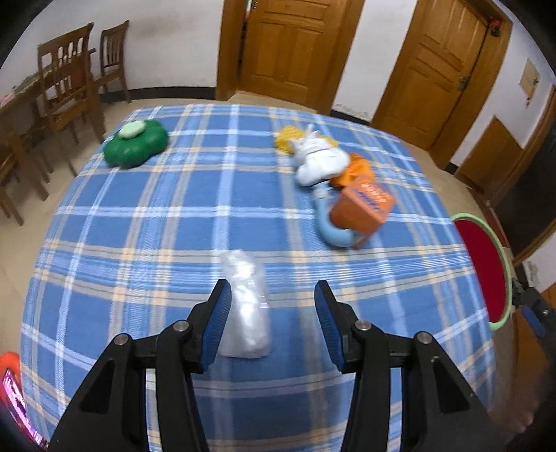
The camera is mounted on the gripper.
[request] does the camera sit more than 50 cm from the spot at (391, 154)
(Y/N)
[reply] N
